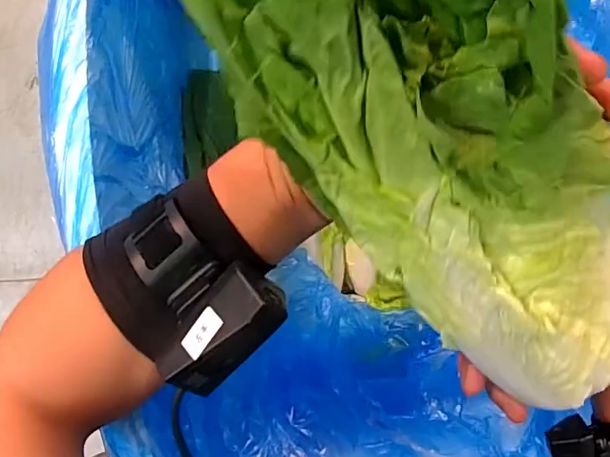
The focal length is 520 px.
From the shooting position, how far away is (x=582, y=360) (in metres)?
0.199

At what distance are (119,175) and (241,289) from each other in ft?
0.539

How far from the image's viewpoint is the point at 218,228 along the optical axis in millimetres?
250

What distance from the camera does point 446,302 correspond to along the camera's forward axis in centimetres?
20.2

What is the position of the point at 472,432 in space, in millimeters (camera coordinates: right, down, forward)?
(115, 146, 334)

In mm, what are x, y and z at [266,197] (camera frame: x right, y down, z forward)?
(-18, -15, 249)

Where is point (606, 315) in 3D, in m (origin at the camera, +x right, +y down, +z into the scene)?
(0.134, 0.039, 0.202)

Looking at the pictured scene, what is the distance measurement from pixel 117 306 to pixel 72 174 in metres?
0.100

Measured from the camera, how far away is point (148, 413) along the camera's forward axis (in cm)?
32.0

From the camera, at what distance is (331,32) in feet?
0.480

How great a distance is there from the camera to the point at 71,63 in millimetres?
288

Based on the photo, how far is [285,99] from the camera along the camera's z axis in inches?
6.73

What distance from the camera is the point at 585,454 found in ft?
0.914

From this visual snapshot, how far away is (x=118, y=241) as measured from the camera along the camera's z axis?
0.855 feet
